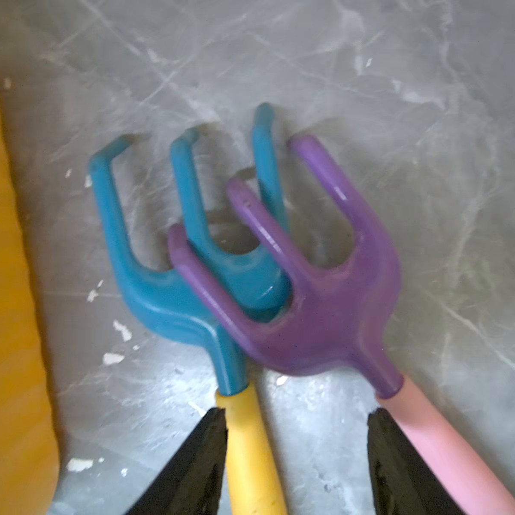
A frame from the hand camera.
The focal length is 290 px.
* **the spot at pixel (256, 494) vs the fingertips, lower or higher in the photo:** lower
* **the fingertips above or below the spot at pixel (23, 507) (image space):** above
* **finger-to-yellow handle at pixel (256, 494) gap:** 5.3 centimeters
